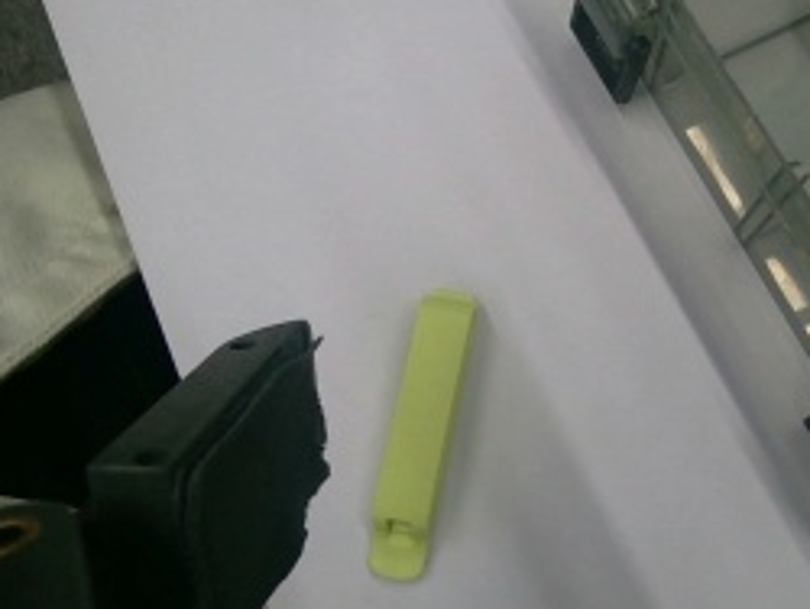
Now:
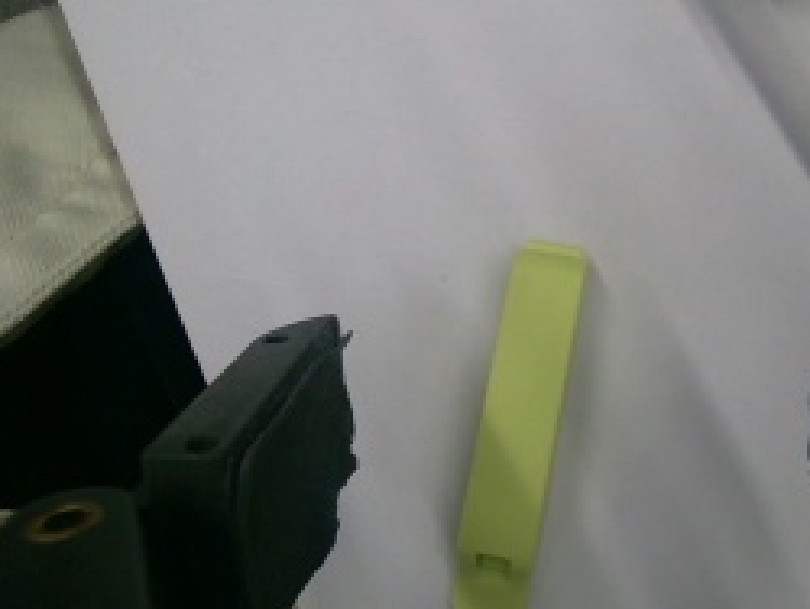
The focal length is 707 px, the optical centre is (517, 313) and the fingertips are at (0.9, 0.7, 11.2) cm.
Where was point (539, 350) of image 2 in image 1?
[436, 370]
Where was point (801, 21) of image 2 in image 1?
[641, 128]
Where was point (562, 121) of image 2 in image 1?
[462, 199]
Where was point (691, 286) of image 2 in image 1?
[556, 326]
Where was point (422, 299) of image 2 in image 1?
[355, 333]
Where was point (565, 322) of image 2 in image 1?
[457, 350]
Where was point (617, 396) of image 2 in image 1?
[497, 407]
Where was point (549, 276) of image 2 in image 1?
[446, 315]
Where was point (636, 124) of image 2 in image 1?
[518, 203]
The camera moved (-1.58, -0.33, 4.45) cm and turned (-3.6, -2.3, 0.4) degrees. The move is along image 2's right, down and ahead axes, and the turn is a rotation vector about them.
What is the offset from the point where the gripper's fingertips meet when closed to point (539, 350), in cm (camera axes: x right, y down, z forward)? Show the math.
Same point in image 1: (436, 370)
Lens distortion: small
With the camera's turn undone = (436, 370) rotated by (3.6, 2.3, -0.4) degrees = (465, 326)
Parallax in x = 465 - 539 = -74 px
Pixels from centre = 465 - 517 = -52 px
Depth = (focal length * move right - pixels from centre * move ahead) / parallax = (707 * (-1.58) - (-52) * 4.45) / (-74) = (-1117.06 - (-231.4)) / (-74) = -885.66 / (-74) = 12.0 cm
Right of the camera = (x - centre x) * depth / focal length = (539 - 517) * 12.0 / 707 = 0.4 cm
Down from the camera = (y - centre y) * depth / focal length = (350 - 313) * 12.0 / 707 = 0.6 cm
Offset = (right, down, depth) - fingertips = (0.4, 0.6, 12.0) - (0.9, 0.7, 11.2) = (-0.5, -0.1, 0.8) cm
Between the fingers? maybe
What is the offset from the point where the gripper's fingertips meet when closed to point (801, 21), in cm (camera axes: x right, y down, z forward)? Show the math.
Same point in image 1: (641, 128)
Lens distortion: small
With the camera's turn undone = (641, 128) rotated by (3.6, 2.3, -0.4) degrees = (672, 77)
Parallax in x = 672 - 801 = -129 px
Pixels from centre = 672 - 517 = 155 px
Depth = (focal length * move right - pixels from centre * move ahead) / parallax = (707 * (-1.58) - 155 * 4.45) / (-129) = (-1117.06 - 689.75) / (-129) = -1806.81 / (-129) = 14.0 cm
Right of the camera = (x - centre x) * depth / focal length = (801 - 517) * 14.0 / 707 = 5.6 cm
Down from the camera = (y - centre y) * depth / focal length = (21 - 313) * 14.0 / 707 = -5.8 cm
Offset = (right, down, depth) - fingertips = (5.6, -5.8, 14.0) - (0.9, 0.7, 11.2) = (4.7, -6.5, 2.8) cm
Between the fingers? no
